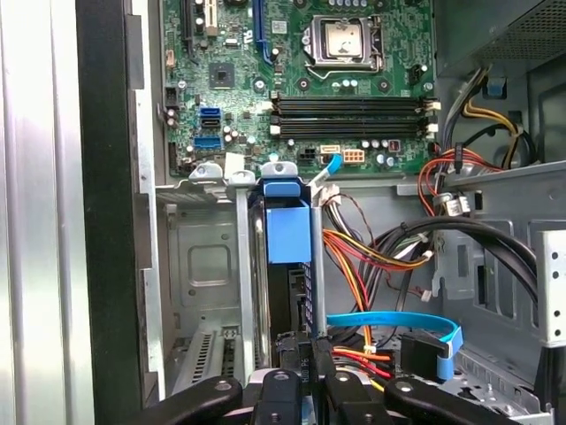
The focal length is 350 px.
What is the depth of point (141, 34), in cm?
15.0
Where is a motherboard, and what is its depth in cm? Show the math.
Location: (302, 81)
Endpoints: (164, 88), (432, 88)
Span in the image = 432 - 164 = 268 px
Real span ≈ 24.6 cm
Depth = focal length * real span / span in the image = 350 * 24.6 / 268 = 32.1 cm
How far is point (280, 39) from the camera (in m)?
0.314
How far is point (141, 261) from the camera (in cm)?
14.8
